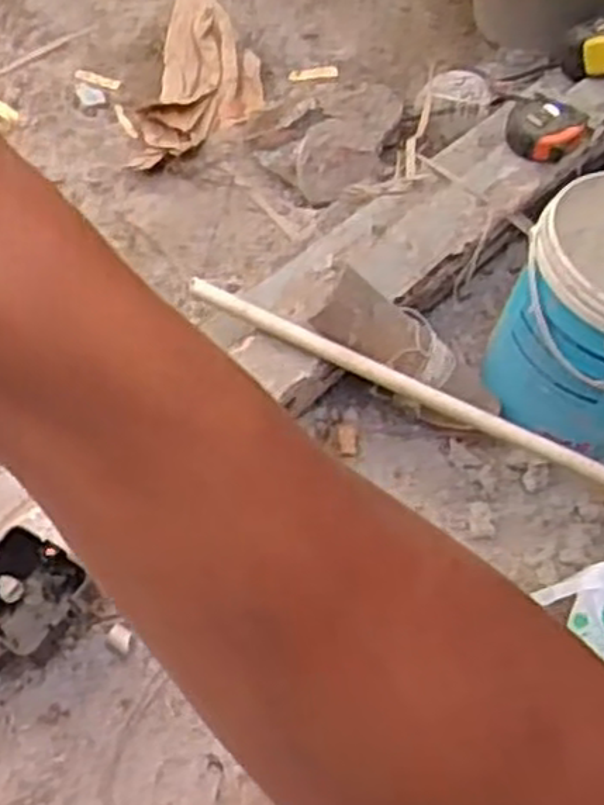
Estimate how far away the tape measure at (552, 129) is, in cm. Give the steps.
Edge pixels: (504, 129), (590, 129)
True size: about 8.7 cm
Size in the image = 590 - 504 = 86 px
Focal length: about 980 px
Distance = focal length * true size / size in the image = 980 * 8.7 / 86 = 99.1 cm
